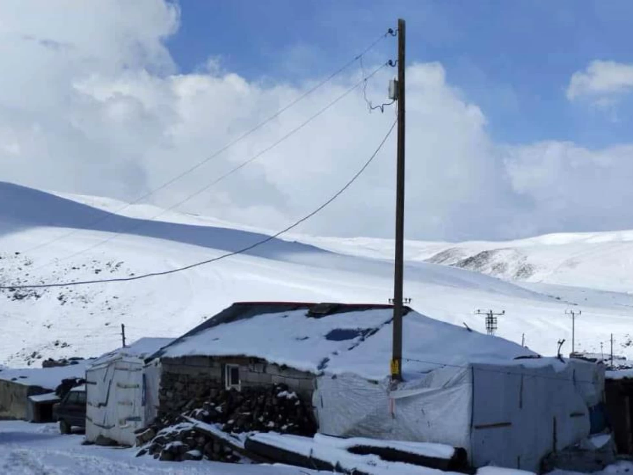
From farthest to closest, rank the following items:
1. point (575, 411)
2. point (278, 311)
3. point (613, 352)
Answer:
point (613, 352) → point (278, 311) → point (575, 411)

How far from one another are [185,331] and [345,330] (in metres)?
33.8

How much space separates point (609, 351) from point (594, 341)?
1844 mm

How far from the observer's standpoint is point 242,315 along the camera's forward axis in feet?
80.0

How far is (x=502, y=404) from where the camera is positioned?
1603 centimetres

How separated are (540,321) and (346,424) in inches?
1656

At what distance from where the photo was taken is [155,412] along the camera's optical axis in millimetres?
22414

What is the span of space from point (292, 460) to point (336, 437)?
1.30 metres

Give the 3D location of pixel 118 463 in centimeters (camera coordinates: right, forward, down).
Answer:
(-352, 1466, 402)

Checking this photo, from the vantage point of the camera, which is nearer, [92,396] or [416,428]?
[416,428]

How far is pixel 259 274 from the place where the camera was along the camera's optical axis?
68026mm

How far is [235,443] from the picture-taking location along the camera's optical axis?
16962 mm

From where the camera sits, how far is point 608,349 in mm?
50342

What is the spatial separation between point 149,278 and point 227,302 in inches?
355

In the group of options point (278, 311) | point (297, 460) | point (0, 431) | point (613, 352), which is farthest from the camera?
point (613, 352)

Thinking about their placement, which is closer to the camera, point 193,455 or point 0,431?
point 193,455

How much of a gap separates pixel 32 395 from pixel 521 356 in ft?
75.0

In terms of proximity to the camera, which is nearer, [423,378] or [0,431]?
[423,378]

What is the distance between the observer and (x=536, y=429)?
1708 cm

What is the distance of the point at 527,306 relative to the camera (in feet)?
211

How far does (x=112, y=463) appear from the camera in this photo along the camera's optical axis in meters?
14.7

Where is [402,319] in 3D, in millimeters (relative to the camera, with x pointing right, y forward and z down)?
(2160, 20536, 2051)

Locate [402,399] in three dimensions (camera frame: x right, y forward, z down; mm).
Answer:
(1697, 16210, 3198)
